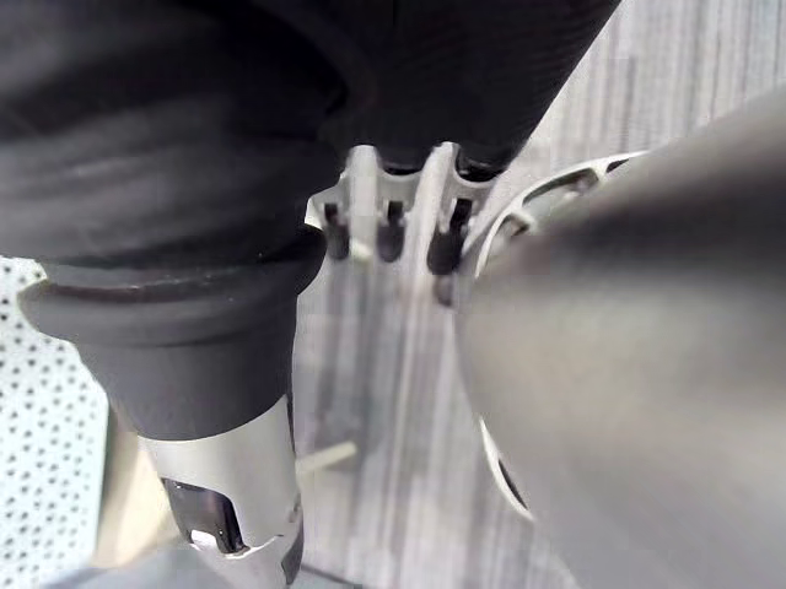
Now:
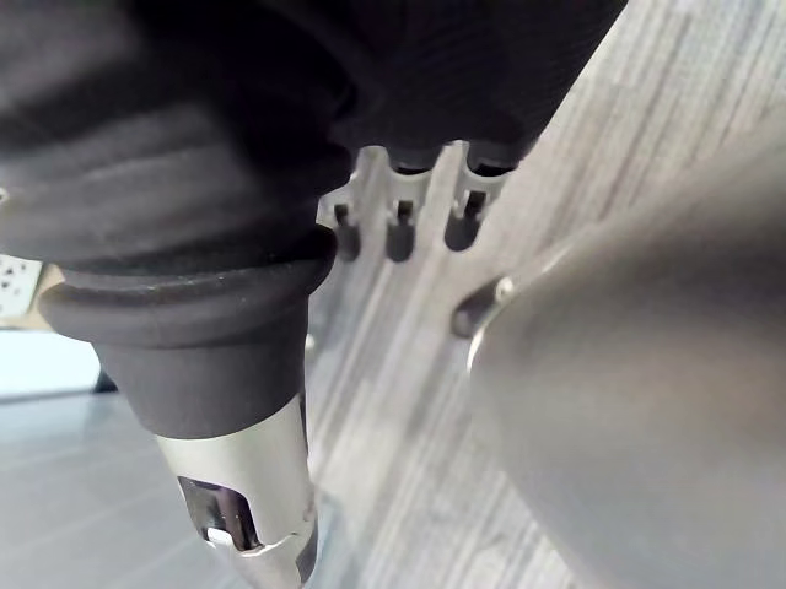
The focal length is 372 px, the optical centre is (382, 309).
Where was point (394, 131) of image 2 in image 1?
on the gripper
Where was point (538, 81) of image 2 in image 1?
on the gripper
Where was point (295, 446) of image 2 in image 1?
on the gripper
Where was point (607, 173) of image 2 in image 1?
hidden
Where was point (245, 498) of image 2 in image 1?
on the gripper
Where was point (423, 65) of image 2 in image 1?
on the gripper
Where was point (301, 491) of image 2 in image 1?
on the gripper
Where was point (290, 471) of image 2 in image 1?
on the gripper
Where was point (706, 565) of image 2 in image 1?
out of view
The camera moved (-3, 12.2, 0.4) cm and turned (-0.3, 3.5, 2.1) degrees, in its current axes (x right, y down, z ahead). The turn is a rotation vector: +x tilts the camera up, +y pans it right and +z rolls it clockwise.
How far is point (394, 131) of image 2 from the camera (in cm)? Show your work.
Match in image 1: it moves with the camera, so can't triangulate
Depth by eye ~ 8.0 cm
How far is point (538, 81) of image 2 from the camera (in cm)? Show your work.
Match in image 1: it moves with the camera, so can't triangulate
Depth by eye ~ 7.5 cm
